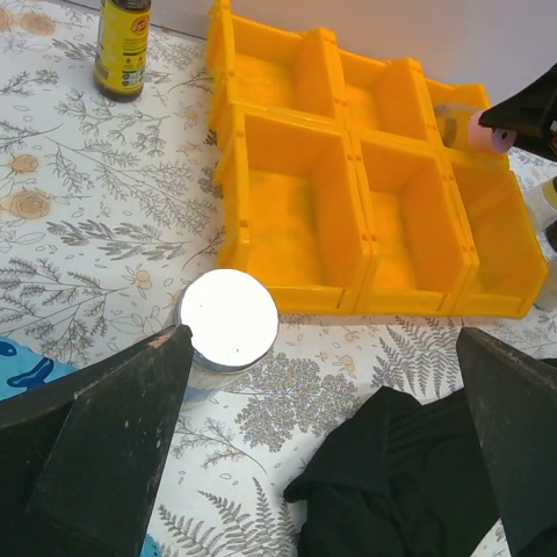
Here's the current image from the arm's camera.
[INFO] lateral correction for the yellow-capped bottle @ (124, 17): left
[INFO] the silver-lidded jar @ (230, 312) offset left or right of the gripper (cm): 5.2 left
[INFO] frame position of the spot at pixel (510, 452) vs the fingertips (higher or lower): lower
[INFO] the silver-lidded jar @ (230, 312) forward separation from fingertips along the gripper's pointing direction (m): 0.064
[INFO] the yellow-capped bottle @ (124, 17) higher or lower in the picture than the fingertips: higher
